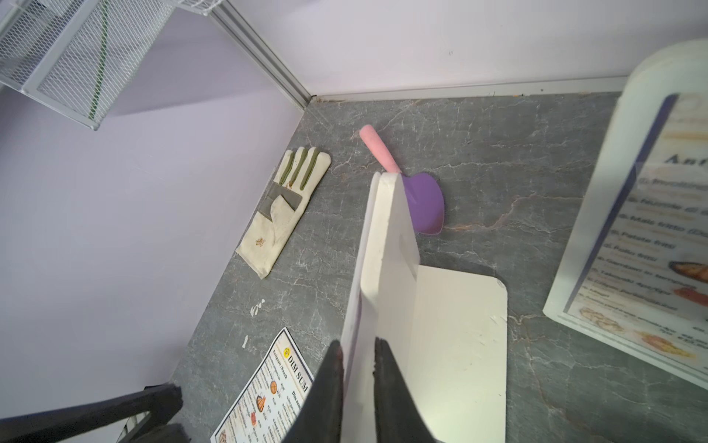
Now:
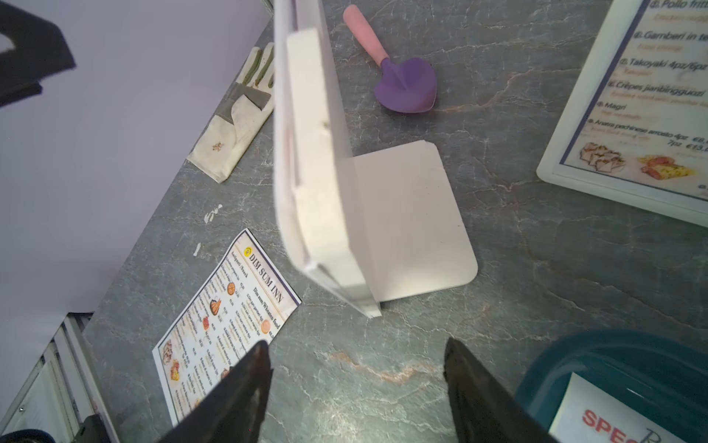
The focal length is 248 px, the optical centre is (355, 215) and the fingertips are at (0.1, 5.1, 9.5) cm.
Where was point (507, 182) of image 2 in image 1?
[517, 313]
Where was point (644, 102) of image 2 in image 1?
[624, 299]
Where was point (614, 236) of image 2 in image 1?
[629, 392]
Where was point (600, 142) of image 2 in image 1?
[596, 310]
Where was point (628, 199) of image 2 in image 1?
[640, 355]
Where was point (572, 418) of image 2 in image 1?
out of view
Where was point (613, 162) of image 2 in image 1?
[613, 326]
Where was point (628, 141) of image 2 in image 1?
[621, 317]
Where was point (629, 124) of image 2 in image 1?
[617, 307]
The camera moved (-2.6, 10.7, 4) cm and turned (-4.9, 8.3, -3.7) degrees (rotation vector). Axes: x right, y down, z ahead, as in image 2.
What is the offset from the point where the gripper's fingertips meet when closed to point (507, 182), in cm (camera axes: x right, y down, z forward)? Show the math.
Same point in image 1: (517, 313)
Lens distortion: small, but non-square pixels can throw off triangulation
Estimated depth ≈ 23.3 cm
Right of the camera ≈ 14.3 cm
Down from the camera ≈ -2.9 cm
Offset = (right, down, depth) - fingertips = (14.3, -2.9, 23.3) - (0.1, 5.1, 9.5) = (14.2, -8.0, 13.8) cm
Between the fingers? no
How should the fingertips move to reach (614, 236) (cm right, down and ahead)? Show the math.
Same point in image 1: (629, 392)
Lens distortion: small, but non-square pixels can throw off triangulation
Estimated depth ≈ 19.1 cm
Right of the camera = (x - centre x) · depth / focal length = (614 - 355) · 19.1 / 248 = 19.9 cm
Down from the camera = (y - centre y) · depth / focal length = (236 - 215) · 19.1 / 248 = 1.6 cm
Offset = (right, down, depth) - fingertips = (19.9, 1.6, 19.1) - (0.1, 5.1, 9.5) = (19.8, -3.5, 9.6) cm
Between the fingers? no
